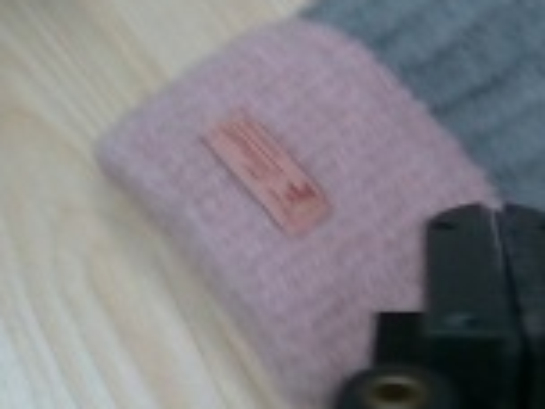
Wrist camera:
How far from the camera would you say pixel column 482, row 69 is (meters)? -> ~0.166 meters
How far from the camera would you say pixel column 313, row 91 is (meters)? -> ~0.161 meters
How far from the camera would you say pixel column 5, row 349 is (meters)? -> ~0.169 meters
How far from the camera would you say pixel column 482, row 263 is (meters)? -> ~0.085 meters
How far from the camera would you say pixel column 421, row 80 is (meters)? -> ~0.167 meters
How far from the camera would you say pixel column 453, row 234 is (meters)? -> ~0.092 meters
